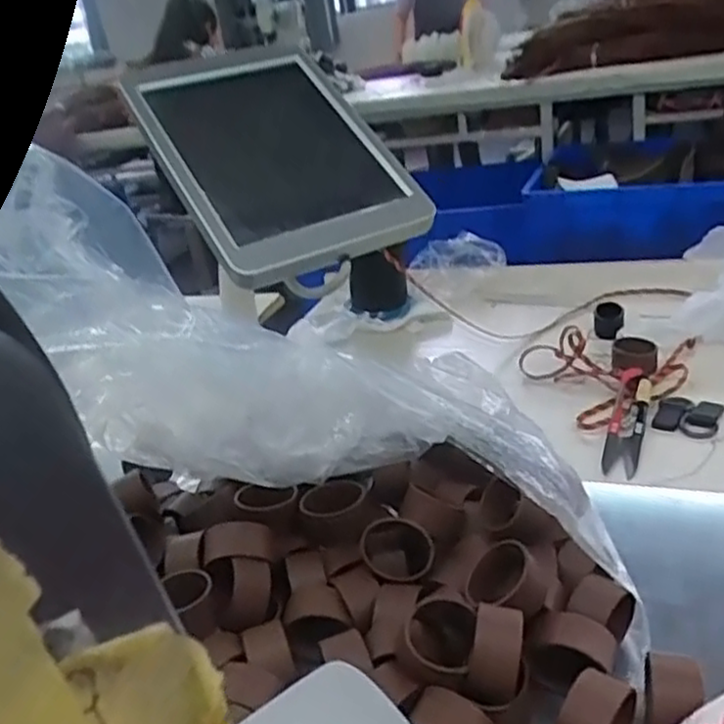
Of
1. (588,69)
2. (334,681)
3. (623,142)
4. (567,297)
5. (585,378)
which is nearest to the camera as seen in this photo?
(334,681)

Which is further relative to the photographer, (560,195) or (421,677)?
(560,195)

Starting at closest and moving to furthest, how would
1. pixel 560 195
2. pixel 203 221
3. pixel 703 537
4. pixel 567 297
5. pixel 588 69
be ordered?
pixel 703 537 → pixel 203 221 → pixel 567 297 → pixel 560 195 → pixel 588 69

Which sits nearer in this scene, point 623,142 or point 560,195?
point 560,195

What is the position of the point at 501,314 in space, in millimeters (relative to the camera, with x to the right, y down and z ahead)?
(135, -46, 708)

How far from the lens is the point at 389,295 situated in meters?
0.71

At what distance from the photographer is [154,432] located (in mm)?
335

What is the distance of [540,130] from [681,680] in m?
2.56

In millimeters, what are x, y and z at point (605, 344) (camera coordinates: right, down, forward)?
(196, -14, 589)

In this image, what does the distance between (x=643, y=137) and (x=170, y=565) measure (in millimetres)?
2506

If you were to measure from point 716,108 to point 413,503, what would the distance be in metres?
2.29

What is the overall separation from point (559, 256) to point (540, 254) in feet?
0.18

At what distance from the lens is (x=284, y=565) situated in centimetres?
35.5

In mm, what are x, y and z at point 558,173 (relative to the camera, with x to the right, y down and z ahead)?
(551, -529, 2055)

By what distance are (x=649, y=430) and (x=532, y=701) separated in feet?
0.72

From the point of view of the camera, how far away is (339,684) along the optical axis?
28.9cm

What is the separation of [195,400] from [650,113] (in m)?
2.34

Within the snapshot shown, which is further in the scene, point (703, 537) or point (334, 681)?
point (703, 537)

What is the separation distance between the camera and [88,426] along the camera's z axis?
13.49 inches

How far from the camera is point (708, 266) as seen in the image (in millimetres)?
654

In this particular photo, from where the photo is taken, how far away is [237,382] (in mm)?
322

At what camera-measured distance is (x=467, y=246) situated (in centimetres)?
71.7

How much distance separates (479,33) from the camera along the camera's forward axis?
98.99 inches
